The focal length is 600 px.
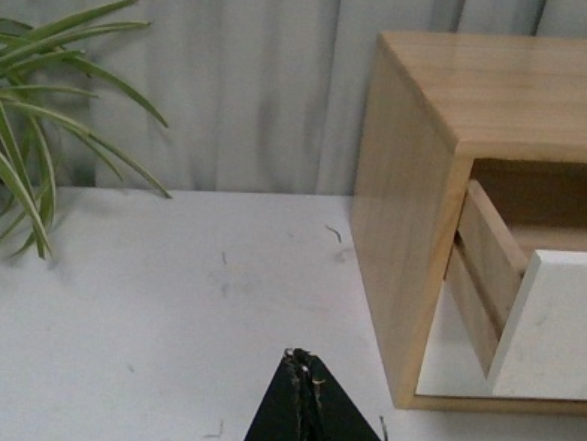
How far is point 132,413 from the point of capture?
1.362ft

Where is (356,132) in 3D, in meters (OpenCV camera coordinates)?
(0.067, -0.096, 0.663)

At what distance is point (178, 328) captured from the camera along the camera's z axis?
0.500 m

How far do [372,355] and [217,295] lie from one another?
149 millimetres

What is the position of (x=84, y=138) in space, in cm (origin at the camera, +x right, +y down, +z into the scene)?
(-22.4, -8.8, 62.3)

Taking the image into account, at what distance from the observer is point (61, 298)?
1.692 ft

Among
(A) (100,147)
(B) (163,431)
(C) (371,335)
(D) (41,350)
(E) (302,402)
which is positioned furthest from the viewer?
(A) (100,147)

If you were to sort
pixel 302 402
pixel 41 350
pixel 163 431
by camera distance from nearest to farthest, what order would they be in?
pixel 302 402 → pixel 163 431 → pixel 41 350

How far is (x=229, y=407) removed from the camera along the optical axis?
429 mm

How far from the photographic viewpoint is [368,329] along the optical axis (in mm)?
520

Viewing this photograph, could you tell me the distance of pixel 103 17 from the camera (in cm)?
58.7

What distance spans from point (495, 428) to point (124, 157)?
456 millimetres

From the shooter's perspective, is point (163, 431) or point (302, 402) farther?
point (163, 431)

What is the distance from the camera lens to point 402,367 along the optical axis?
0.420m

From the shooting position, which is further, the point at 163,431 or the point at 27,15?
the point at 27,15

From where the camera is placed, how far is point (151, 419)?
413mm

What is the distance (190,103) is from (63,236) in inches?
7.82

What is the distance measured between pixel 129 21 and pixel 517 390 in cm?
49.6

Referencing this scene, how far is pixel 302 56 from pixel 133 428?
0.402 m

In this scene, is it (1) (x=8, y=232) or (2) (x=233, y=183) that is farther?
(2) (x=233, y=183)

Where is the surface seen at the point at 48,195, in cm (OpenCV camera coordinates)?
(-25.0, -2.6, 58.8)

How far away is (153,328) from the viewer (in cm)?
49.6

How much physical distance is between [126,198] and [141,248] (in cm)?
11.2
